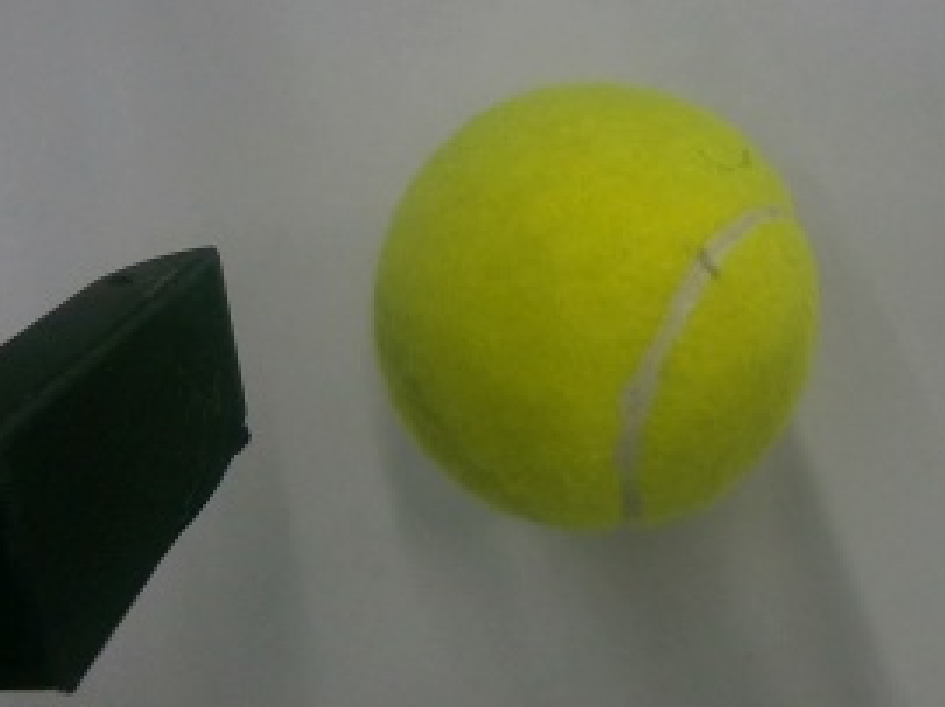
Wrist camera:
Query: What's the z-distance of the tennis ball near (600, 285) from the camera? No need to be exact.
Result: Maybe 0.09 meters.
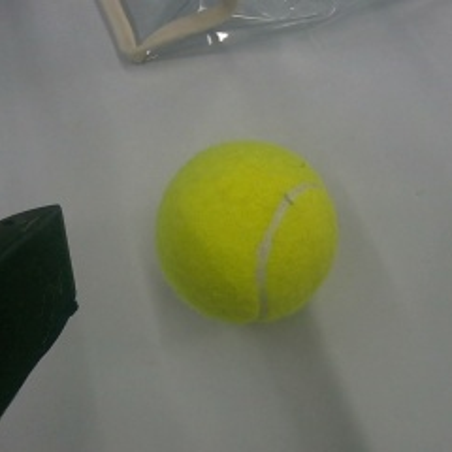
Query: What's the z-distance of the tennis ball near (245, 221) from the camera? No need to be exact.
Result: Maybe 0.12 meters.
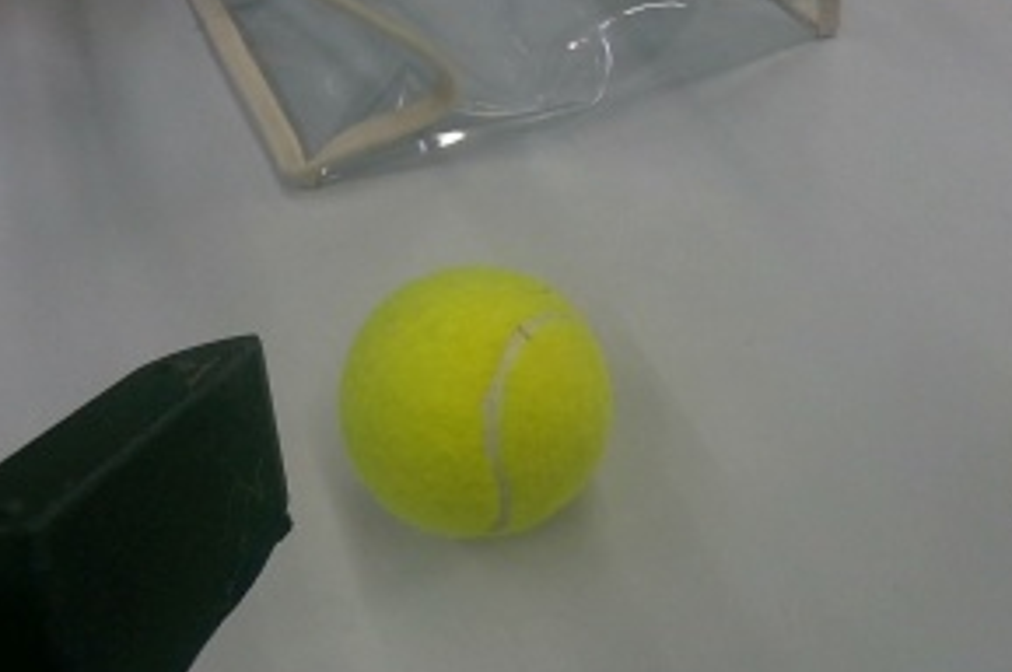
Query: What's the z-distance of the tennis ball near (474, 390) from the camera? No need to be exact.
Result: Maybe 0.16 meters.
